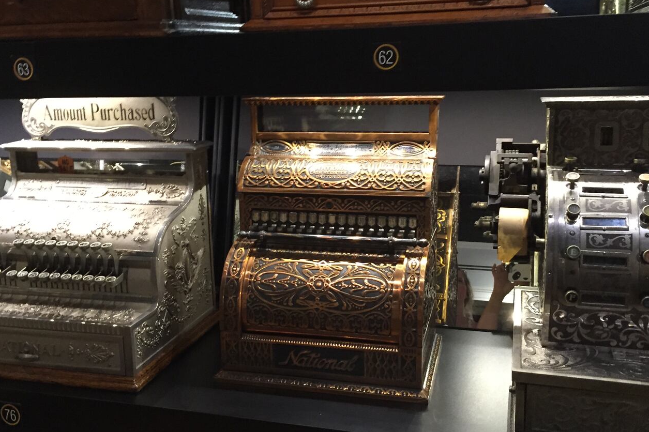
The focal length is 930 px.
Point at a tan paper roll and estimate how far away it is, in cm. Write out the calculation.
Location: (512, 233)
Edges: (507, 263), (515, 207)
Size in the image = √((515 - 507)² + (263 - 207)²) = 57 px
Physical size ≈ 10.0 cm
Distance = focal length × physical size / size in the image = 930 × 10.0 / 57 = 163.2 cm
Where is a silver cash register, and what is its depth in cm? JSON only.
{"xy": [84, 253], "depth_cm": 183.5}
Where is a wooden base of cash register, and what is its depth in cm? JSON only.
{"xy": [72, 374], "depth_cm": 178.0}
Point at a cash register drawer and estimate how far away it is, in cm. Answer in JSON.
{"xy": [29, 347], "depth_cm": 180.3}
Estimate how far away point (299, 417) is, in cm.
166.6
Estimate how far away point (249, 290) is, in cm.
176.6
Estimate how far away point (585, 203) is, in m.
1.628
